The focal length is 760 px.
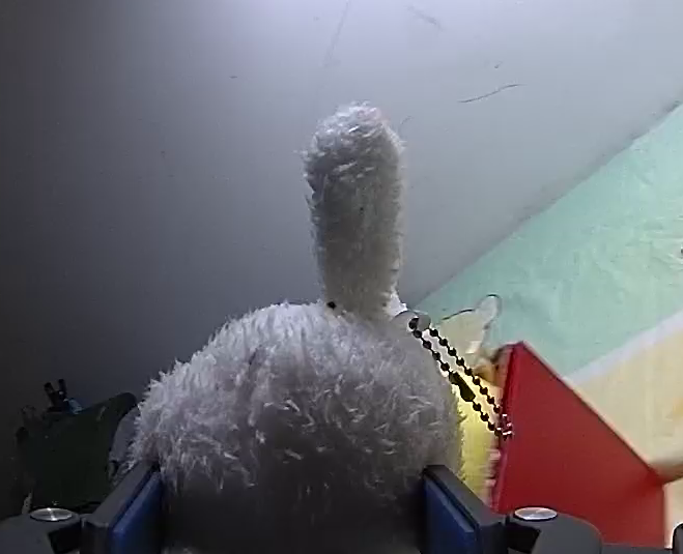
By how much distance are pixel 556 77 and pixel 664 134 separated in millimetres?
116

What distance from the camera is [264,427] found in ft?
0.43

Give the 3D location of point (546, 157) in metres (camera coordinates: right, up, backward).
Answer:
(0.206, 0.119, -0.753)

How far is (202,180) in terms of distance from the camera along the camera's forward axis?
893 millimetres

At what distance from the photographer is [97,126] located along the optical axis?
0.89 metres

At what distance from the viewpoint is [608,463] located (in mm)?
361

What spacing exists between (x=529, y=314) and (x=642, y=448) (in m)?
0.25

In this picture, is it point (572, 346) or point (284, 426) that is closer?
point (284, 426)

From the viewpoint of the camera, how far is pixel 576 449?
0.35 meters

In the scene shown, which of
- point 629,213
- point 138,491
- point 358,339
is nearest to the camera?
point 138,491

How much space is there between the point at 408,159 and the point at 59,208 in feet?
1.58

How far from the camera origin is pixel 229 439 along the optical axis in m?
0.13

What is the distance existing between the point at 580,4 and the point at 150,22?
441mm

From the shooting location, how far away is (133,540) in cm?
10.9

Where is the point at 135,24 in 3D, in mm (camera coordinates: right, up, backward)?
(-220, 275, -787)

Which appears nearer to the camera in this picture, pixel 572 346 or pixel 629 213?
pixel 572 346

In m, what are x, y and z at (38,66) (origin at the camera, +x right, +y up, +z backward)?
(-0.359, 0.254, -0.855)

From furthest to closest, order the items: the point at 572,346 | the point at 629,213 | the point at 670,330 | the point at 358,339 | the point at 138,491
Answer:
1. the point at 629,213
2. the point at 572,346
3. the point at 670,330
4. the point at 358,339
5. the point at 138,491

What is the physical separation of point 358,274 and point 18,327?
1.14 metres

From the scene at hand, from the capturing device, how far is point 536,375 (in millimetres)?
355

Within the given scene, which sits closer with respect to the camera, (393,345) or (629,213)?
(393,345)

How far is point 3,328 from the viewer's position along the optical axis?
3.864ft
